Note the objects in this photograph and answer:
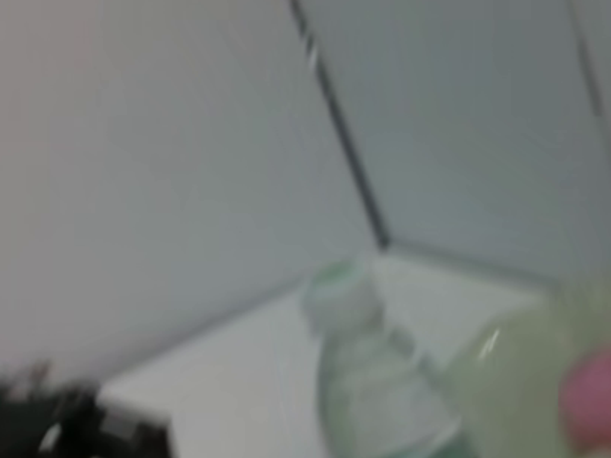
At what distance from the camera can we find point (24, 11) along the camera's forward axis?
826 mm

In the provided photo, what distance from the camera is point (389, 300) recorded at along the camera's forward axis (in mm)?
834

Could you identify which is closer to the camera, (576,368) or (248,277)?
(576,368)

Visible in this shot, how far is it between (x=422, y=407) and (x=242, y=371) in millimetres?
437

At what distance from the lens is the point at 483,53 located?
2.164 feet

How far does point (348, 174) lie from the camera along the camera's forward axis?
0.958 m

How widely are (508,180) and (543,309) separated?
16.0 centimetres

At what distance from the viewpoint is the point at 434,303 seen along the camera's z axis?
0.788 meters

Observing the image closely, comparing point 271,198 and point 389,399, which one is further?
point 271,198

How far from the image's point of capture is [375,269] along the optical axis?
926mm

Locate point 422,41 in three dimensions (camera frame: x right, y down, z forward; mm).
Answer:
(94, -151, 728)

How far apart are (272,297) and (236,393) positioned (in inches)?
8.29

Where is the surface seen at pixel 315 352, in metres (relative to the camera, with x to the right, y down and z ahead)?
(0.008, 0.104, 0.774)

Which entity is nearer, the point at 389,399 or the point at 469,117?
the point at 389,399

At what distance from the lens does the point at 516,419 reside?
0.526m

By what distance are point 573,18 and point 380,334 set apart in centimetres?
28.8

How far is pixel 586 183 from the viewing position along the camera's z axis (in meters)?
0.623

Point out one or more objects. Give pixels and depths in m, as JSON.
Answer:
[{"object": "bottle", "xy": [395, 448], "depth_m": 0.368}]
